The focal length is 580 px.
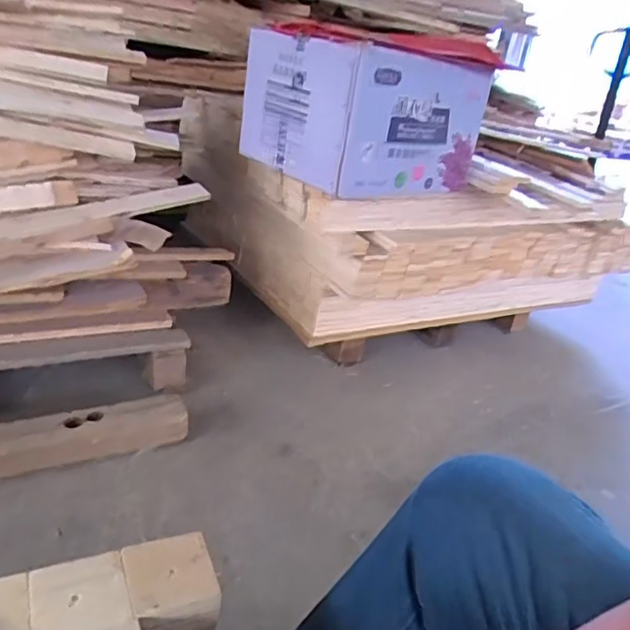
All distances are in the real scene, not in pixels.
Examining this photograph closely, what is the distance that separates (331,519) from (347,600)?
1.802 ft

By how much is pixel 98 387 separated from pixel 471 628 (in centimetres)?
120.0

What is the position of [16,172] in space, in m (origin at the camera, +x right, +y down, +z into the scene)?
(-0.603, -0.289, 1.171)

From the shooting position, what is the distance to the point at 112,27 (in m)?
1.372

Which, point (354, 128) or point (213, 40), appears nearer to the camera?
point (354, 128)

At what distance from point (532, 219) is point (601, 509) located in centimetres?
84.9

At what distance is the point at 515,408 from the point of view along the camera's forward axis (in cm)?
167.5

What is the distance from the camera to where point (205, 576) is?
2.060ft

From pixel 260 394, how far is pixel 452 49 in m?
0.945

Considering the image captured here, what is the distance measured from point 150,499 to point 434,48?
1130 mm

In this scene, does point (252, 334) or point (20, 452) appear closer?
point (20, 452)

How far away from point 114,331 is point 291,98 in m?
0.685

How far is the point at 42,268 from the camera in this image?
111.7 cm

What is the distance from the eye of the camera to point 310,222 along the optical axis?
1.376m

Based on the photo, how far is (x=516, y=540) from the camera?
0.467 meters

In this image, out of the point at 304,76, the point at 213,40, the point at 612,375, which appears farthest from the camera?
the point at 213,40

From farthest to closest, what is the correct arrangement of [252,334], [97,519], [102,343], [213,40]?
[213,40], [252,334], [102,343], [97,519]

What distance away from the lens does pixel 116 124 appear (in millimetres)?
1256

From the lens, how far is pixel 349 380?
5.600 feet

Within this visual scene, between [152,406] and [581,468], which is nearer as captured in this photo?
[152,406]

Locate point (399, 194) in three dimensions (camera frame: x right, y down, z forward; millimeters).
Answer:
(200, -284, 1360)

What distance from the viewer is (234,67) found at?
247.3 centimetres

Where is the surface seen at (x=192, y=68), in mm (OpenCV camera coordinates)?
(-489, -988, 2311)
